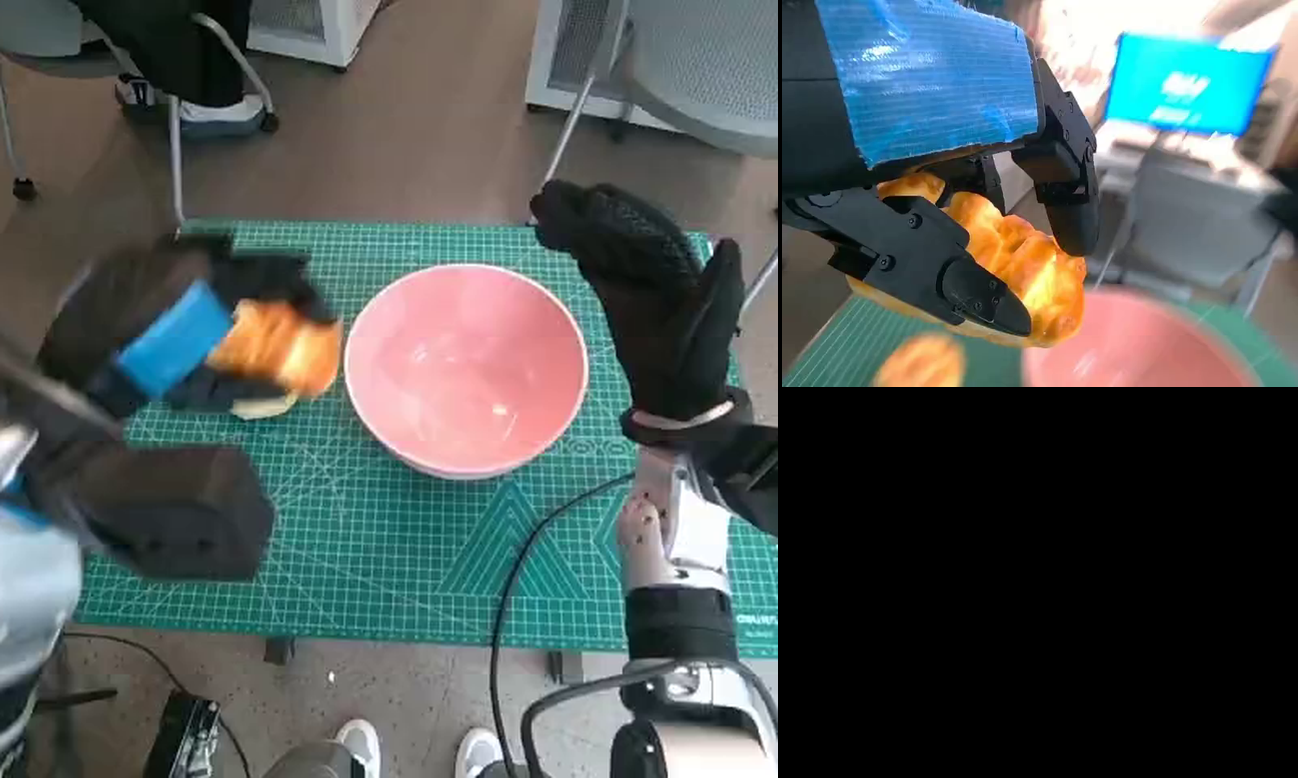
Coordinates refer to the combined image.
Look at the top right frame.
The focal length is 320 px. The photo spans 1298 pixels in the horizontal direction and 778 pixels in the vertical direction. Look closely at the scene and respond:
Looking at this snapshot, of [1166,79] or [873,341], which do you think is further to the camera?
[1166,79]

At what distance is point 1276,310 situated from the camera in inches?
66.40

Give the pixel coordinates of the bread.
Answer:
(1024, 275)

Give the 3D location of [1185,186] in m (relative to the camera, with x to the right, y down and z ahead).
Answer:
(0.469, -0.029, 1.014)

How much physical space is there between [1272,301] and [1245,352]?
171.5 centimetres

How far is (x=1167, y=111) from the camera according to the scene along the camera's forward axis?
116.9cm

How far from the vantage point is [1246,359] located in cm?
42.5

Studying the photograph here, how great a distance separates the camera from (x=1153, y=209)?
42.49 inches

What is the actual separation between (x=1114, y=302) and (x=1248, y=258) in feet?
3.009

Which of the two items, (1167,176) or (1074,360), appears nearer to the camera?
(1074,360)

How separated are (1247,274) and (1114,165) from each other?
583mm

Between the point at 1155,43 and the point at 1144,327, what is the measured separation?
1013 millimetres

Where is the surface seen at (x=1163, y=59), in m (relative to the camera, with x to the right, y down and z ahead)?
(0.430, -0.470, 1.081)

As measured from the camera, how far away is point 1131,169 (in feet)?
3.932

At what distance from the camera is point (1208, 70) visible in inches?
42.45

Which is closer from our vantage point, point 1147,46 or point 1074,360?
point 1074,360

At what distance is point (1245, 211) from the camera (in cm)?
97.7

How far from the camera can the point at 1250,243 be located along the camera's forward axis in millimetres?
1011

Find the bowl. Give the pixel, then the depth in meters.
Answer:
[1145,347], 0.345 meters
